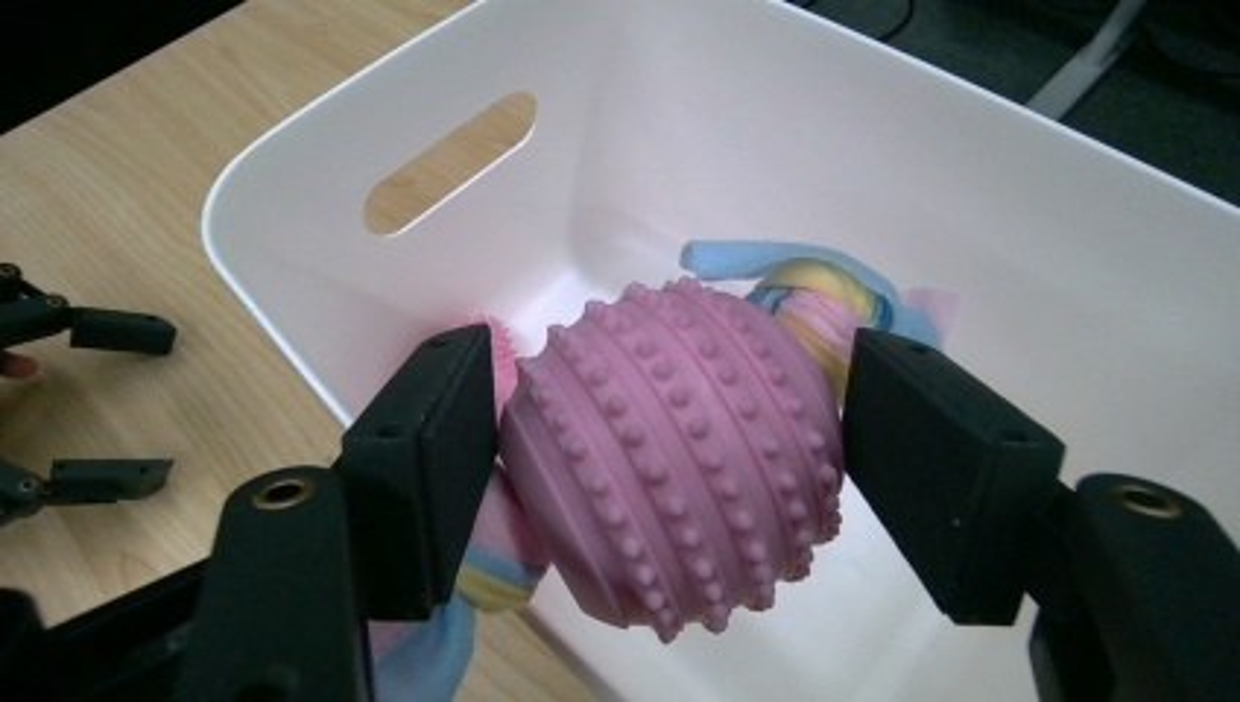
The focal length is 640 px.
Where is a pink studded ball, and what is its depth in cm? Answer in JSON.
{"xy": [674, 454], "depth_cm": 8.6}
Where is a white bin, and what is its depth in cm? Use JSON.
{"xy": [1025, 232], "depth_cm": 19.4}
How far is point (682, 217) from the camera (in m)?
0.312
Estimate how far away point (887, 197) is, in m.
0.222
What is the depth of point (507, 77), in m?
0.235
